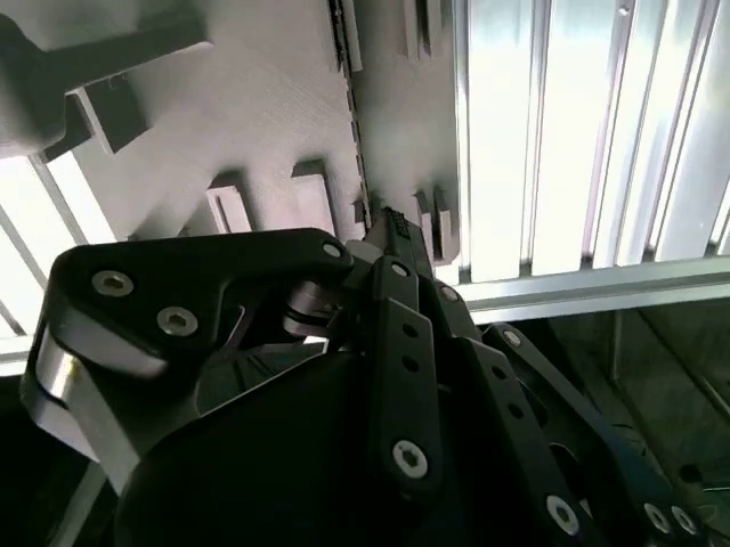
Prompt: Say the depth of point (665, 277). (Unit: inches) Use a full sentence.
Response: The estimated depth of point (665, 277) from the camera is 11.8 in.

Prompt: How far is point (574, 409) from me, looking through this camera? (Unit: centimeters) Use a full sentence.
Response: The z-distance from the camera to point (574, 409) is 10.4 cm.

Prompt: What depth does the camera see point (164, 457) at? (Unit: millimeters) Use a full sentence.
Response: In this image, the depth of point (164, 457) is roughly 58 mm.

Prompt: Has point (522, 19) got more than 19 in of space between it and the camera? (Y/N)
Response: N

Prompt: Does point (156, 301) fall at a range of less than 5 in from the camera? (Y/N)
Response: Y

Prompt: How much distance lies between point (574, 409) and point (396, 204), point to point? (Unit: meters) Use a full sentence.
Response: The Euclidean distance from point (574, 409) to point (396, 204) measures 0.177 m.

